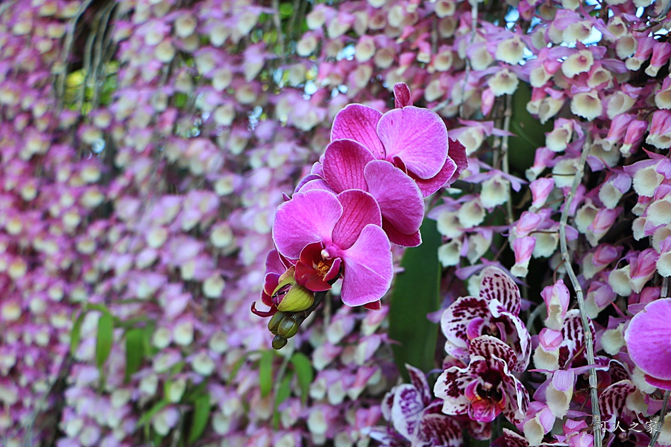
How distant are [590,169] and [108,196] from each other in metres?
0.99

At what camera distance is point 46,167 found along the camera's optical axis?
1.27 metres

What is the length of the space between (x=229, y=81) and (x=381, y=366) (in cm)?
59

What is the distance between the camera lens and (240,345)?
0.91 m

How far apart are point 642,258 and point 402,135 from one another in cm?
25

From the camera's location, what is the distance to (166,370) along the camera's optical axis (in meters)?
0.93

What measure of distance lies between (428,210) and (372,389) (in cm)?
27

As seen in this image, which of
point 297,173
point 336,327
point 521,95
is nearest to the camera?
point 521,95

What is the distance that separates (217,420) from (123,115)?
0.67 metres

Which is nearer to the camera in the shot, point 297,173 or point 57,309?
point 297,173

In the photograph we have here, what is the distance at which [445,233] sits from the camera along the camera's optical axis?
1.98ft

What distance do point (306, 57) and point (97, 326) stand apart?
0.63 meters

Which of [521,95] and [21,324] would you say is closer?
[521,95]

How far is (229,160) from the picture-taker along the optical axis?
1.04 metres

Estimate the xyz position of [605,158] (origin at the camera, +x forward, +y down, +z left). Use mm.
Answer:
(542, -66, -274)

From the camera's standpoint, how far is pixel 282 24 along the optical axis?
3.92ft

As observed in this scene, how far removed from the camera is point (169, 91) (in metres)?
1.06

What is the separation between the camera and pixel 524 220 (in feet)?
1.70

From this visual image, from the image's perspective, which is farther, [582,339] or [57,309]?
[57,309]

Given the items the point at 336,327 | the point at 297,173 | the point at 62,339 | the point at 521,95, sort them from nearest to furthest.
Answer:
1. the point at 521,95
2. the point at 336,327
3. the point at 297,173
4. the point at 62,339

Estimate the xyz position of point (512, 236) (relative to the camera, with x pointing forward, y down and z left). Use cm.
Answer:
(54, 1, -18)

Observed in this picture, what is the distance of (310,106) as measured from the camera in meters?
0.87

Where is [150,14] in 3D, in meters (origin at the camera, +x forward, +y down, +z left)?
(1.10, -0.43, 0.38)
